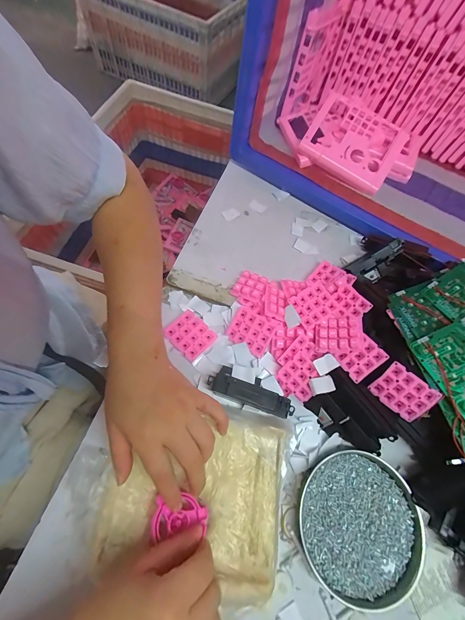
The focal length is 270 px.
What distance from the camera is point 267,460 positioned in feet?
0.980

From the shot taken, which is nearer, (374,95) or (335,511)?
(335,511)

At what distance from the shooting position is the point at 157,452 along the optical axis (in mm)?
244

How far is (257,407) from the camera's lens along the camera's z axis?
32.0cm

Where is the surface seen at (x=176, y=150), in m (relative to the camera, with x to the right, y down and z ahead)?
(-0.248, -0.710, 1.197)

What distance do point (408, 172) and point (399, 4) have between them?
0.849 feet

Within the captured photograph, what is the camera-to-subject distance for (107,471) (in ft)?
0.888

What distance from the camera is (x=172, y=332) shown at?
36.8cm

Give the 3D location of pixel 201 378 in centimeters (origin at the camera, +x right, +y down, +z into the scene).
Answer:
(-4.1, 9.0, 35.4)

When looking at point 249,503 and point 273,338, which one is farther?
point 273,338

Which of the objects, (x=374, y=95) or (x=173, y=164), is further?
(x=173, y=164)

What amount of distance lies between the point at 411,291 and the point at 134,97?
1.217 metres

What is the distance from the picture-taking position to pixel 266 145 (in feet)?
1.705

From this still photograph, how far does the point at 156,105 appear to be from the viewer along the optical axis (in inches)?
40.27

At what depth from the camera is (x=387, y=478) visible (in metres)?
0.317

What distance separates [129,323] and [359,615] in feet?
1.241

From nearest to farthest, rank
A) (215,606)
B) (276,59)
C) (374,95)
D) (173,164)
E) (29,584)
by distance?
(215,606) < (29,584) < (276,59) < (374,95) < (173,164)

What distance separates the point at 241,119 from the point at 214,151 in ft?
2.494

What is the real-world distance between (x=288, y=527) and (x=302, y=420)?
0.112 m

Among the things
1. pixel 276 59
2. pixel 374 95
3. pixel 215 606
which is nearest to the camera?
pixel 215 606

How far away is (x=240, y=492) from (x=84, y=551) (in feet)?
0.539

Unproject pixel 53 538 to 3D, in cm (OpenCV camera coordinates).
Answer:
(-18.1, 23.1, 27.1)

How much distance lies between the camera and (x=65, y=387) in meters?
0.373
